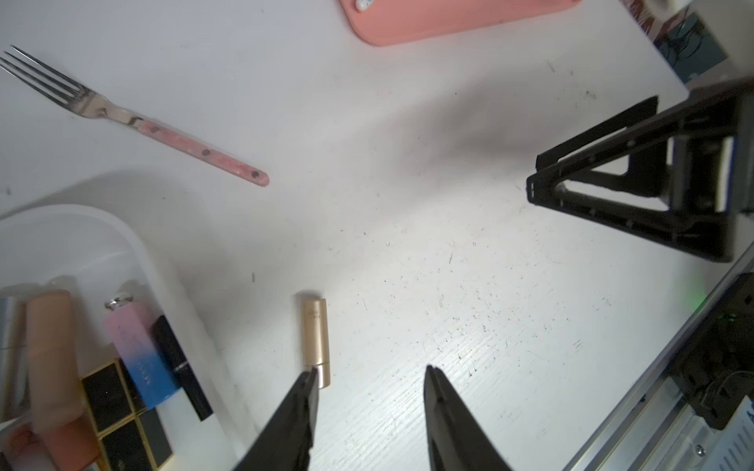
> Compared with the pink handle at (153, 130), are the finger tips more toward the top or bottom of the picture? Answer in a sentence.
The finger tips are nearer the bottom of the picture than the pink handle at (153, 130).
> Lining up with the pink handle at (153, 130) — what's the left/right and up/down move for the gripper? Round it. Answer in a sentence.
Slide 19 cm to the left and 6 cm up.
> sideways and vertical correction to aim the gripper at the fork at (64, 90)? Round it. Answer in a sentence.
Move the gripper 27 cm to the left and 9 cm up.
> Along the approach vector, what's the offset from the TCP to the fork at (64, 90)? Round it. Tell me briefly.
19 cm forward.
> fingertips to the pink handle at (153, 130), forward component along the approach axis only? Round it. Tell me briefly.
Approx. 18 cm.
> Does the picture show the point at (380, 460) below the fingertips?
Yes.
